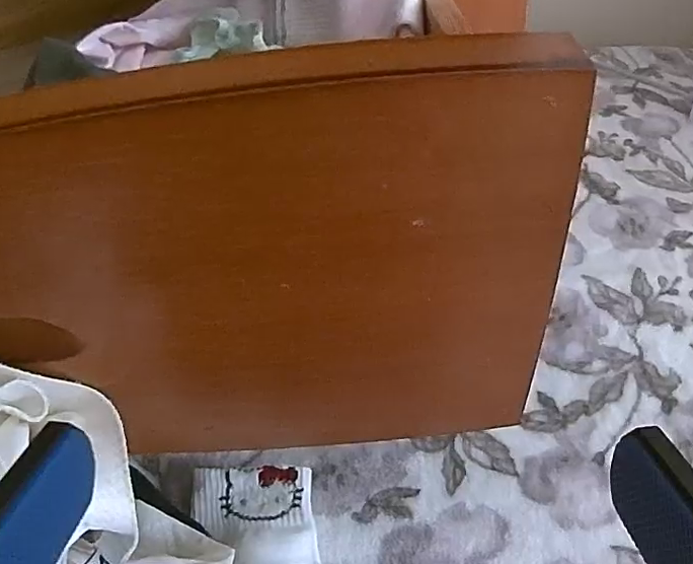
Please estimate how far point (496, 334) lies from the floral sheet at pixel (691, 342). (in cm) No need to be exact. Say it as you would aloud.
Twenty-eight centimetres
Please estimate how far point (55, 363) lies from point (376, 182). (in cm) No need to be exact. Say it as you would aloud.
Twelve centimetres
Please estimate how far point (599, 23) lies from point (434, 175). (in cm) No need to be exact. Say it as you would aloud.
Sixty-eight centimetres
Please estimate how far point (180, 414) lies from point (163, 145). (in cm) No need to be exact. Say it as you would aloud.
Eleven centimetres
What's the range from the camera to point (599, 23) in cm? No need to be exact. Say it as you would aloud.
Sixty-eight centimetres
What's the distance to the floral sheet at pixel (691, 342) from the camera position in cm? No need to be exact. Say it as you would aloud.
Thirty-eight centimetres
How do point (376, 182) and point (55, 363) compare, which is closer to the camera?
Point (376, 182)
